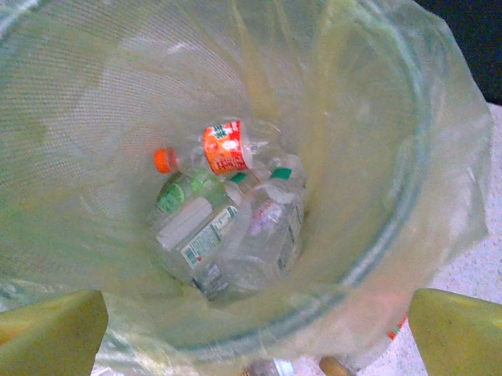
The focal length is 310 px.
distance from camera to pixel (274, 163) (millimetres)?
347
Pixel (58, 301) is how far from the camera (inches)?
3.3
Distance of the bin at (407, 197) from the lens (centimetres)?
13.2
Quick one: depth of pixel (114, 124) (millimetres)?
293
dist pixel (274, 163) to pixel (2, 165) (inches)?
9.5
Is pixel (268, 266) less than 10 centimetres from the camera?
No.
